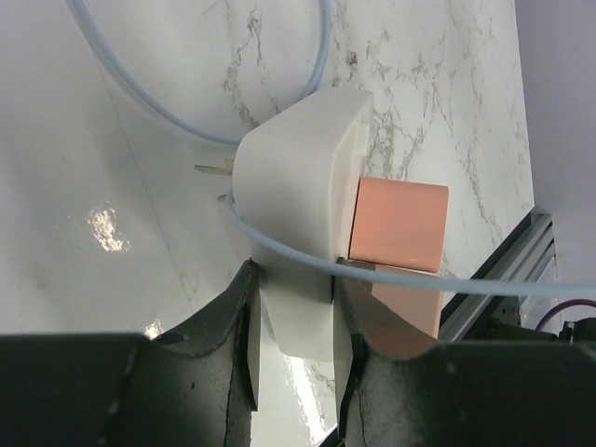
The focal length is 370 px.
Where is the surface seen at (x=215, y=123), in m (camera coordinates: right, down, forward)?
(-0.043, -0.050, 0.178)

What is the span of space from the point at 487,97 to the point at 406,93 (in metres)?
0.168

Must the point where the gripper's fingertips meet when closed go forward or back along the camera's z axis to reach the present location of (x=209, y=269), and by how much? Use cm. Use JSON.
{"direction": "forward", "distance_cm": 2.8}

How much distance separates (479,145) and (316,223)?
34.1 centimetres

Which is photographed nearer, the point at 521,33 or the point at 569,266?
the point at 521,33

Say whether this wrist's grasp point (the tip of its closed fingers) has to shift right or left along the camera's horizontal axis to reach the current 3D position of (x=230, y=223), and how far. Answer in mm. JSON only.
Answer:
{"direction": "left", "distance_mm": 35}

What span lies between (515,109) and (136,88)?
47.1cm

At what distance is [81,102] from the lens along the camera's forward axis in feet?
0.457

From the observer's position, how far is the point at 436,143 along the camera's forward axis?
12.81 inches

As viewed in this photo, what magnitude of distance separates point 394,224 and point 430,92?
0.200 m

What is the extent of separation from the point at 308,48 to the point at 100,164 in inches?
5.48

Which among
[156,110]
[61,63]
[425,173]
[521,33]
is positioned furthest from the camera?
[521,33]

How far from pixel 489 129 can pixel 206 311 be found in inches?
16.24

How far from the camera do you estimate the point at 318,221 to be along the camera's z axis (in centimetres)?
11.4

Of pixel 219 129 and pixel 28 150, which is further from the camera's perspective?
pixel 219 129

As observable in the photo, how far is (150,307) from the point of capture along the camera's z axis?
0.159 meters

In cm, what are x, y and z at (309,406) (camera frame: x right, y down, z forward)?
(0.4, 11.2, 22.5)

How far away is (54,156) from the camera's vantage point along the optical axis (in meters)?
0.134

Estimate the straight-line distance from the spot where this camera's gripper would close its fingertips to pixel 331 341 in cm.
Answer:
3.7

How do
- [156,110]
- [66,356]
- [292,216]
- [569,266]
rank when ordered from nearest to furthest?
[66,356]
[292,216]
[156,110]
[569,266]

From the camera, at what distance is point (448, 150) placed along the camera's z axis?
1.123ft

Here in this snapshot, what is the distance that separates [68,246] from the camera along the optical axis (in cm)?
13.7

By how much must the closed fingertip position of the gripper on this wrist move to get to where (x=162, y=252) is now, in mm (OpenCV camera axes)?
(-61, -6, 13)

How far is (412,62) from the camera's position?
0.972ft

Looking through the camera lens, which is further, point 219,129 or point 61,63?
point 219,129

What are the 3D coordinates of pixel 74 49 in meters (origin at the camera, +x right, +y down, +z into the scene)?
(-0.087, -0.067, 0.137)

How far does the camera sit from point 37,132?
130mm
